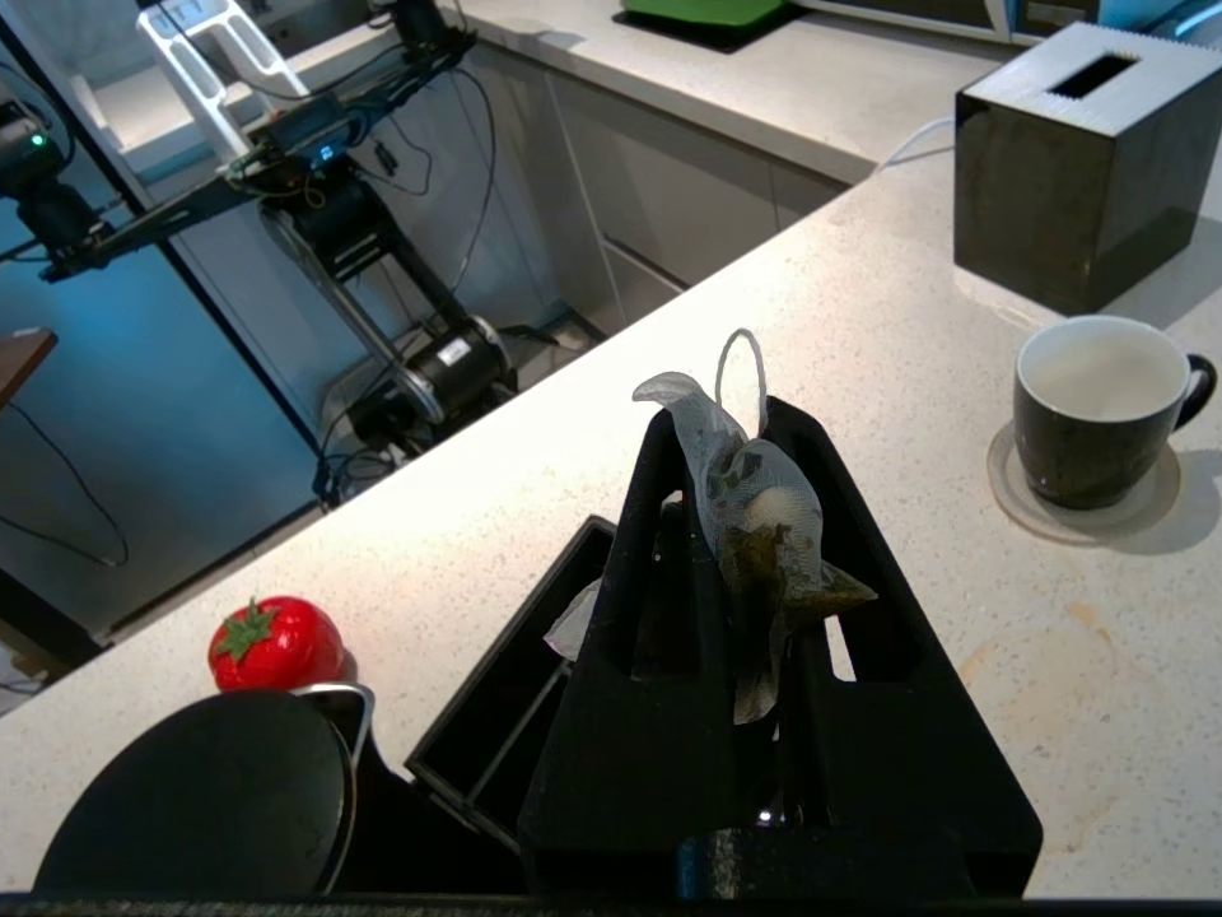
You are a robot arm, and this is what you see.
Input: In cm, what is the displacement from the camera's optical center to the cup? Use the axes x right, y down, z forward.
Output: [24.6, -4.7, 46.7]
